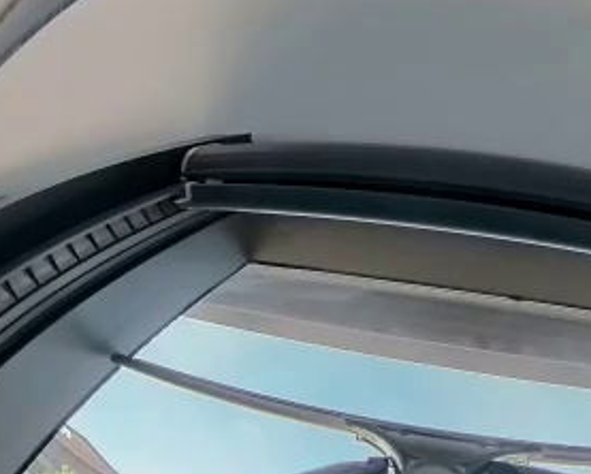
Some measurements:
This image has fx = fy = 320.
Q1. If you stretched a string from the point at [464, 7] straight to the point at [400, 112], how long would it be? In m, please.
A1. 0.112 m

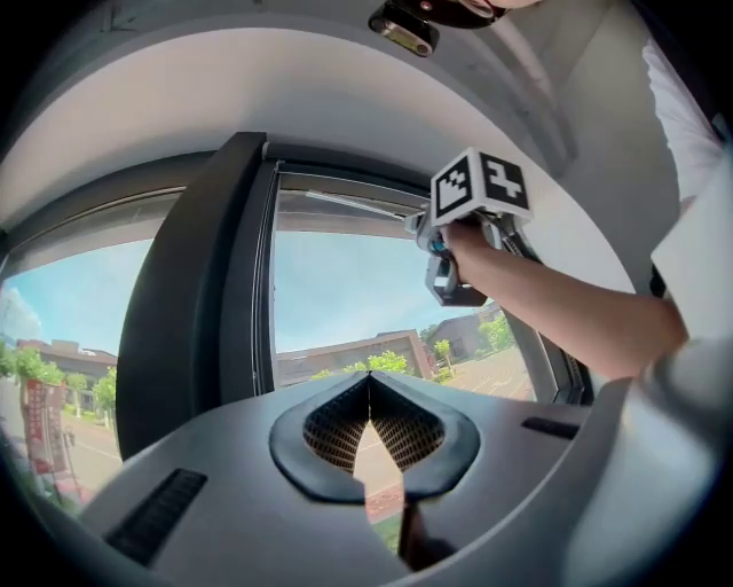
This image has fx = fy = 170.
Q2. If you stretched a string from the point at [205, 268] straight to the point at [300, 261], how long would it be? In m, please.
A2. 0.277 m

